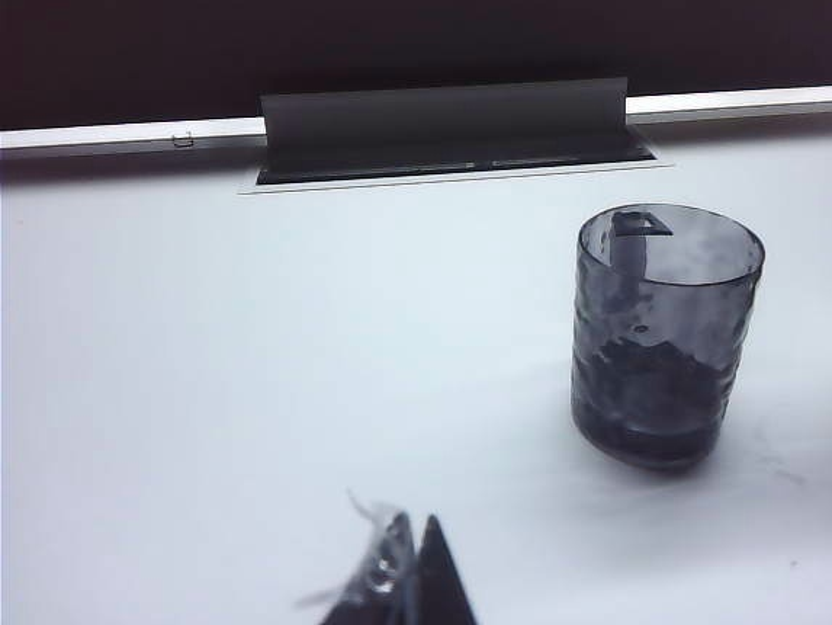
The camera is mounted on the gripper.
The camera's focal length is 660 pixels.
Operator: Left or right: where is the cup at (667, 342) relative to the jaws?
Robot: right
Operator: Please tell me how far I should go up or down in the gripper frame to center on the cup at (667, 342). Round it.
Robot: down by 7 cm
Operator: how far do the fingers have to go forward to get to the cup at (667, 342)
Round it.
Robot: approx. 16 cm
